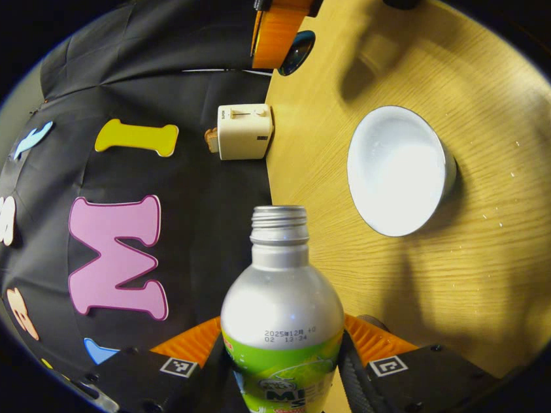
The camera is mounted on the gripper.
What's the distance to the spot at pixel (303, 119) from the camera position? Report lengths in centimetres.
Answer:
32.7 cm.
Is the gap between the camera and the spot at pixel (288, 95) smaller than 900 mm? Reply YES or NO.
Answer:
YES.
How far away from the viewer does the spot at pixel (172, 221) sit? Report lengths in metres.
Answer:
0.489 m.
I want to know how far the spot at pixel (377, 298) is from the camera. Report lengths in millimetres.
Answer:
169 mm.
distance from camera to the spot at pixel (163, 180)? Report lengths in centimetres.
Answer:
51.7 cm.
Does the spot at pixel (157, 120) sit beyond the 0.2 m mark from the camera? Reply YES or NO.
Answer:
YES.
